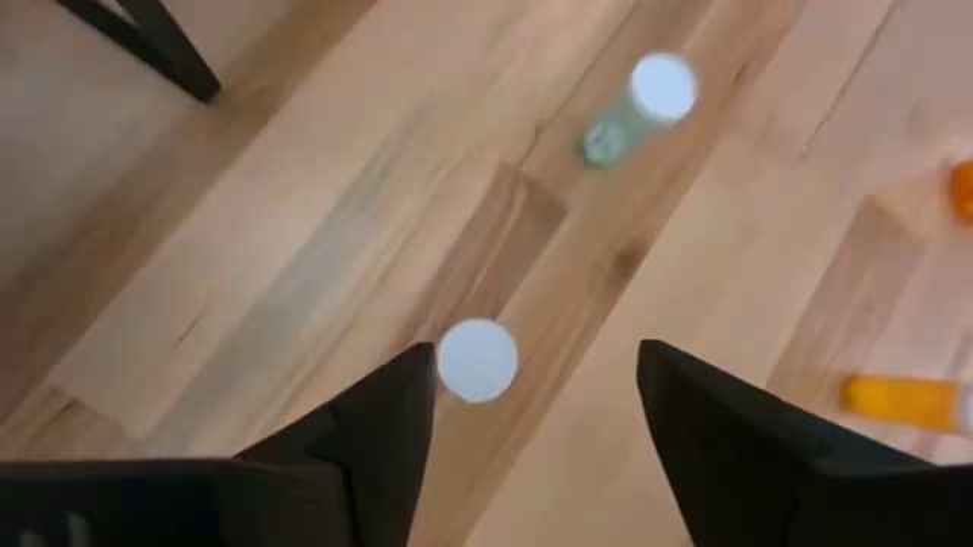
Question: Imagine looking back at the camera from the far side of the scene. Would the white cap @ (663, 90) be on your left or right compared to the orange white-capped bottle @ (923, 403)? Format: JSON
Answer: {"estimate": "right"}

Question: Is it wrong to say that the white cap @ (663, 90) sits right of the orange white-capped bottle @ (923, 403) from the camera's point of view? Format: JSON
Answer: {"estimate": "yes"}

